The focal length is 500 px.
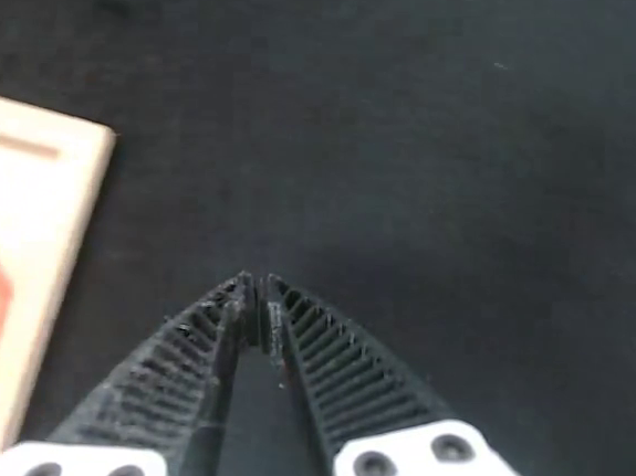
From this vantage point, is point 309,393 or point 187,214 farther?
point 187,214

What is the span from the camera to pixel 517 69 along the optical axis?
18.2 cm

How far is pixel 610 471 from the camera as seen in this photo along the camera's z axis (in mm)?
166

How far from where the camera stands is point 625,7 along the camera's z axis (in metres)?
0.193

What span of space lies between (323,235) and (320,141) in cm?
3.2

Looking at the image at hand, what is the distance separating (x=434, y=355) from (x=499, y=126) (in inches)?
3.23

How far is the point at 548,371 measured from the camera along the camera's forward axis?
16.7cm

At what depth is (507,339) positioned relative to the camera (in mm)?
167

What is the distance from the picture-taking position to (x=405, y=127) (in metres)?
0.172

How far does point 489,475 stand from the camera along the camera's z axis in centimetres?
7.5

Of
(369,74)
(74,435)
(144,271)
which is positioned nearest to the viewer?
(74,435)

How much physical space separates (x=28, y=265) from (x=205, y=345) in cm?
7.5

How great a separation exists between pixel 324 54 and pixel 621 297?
130 millimetres

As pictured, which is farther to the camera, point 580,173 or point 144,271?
point 580,173

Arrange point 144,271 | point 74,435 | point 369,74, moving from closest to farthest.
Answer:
1. point 74,435
2. point 144,271
3. point 369,74

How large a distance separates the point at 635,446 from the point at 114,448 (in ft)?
0.545

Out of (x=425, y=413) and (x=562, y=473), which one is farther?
(x=562, y=473)

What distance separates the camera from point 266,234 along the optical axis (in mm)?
159

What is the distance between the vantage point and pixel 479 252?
0.556 ft

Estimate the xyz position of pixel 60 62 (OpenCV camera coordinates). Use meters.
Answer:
(-0.082, -0.056, 0.157)

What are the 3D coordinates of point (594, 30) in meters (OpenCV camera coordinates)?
(0.103, -0.077, 0.189)

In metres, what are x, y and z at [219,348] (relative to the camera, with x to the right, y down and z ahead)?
(-0.020, 0.023, 0.104)
